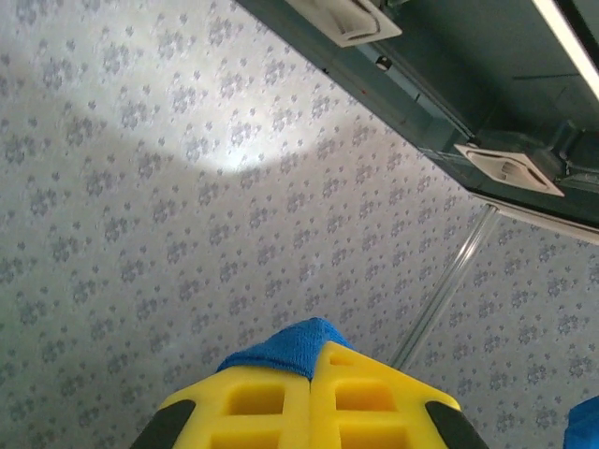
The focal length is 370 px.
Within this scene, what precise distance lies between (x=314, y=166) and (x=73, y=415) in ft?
2.29

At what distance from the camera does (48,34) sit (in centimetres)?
52.5

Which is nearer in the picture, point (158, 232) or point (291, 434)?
point (291, 434)

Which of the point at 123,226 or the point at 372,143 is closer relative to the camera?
the point at 123,226

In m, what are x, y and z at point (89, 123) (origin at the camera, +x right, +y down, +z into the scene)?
(-0.343, -0.162, 0.581)

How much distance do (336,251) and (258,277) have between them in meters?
0.19

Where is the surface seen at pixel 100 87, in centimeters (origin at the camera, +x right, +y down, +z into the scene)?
(-32.0, -21.7, 57.2)

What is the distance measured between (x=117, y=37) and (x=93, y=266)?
0.38 meters

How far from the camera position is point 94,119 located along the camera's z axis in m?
0.58

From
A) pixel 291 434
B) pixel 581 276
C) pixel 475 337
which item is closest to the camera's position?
pixel 291 434

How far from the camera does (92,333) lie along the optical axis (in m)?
0.69

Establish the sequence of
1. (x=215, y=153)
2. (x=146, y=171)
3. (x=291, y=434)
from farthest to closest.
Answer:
(x=215, y=153) > (x=146, y=171) > (x=291, y=434)

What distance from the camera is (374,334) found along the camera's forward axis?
1.01m

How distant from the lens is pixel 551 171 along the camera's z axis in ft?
11.49

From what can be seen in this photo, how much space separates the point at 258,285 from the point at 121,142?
15.53 inches

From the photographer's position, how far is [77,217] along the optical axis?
2.021ft

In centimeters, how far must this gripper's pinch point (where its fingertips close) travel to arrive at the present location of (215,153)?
63.3

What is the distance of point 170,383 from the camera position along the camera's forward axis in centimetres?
79.2

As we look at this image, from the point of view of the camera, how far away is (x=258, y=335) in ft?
2.79

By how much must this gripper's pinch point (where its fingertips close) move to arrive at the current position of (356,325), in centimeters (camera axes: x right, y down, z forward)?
(13.6, 22.9, 87.8)

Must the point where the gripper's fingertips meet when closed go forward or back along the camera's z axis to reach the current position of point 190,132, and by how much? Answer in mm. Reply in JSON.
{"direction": "forward", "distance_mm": 558}

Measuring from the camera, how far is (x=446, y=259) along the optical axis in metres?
1.03

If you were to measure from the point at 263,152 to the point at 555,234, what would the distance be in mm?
725

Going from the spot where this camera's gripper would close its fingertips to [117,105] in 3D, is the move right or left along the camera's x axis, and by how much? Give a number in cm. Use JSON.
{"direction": "left", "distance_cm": 30.3}

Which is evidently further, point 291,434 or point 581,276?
point 581,276

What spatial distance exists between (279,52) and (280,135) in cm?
14.9

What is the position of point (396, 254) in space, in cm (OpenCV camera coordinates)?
(23.8, 7.7, 95.0)
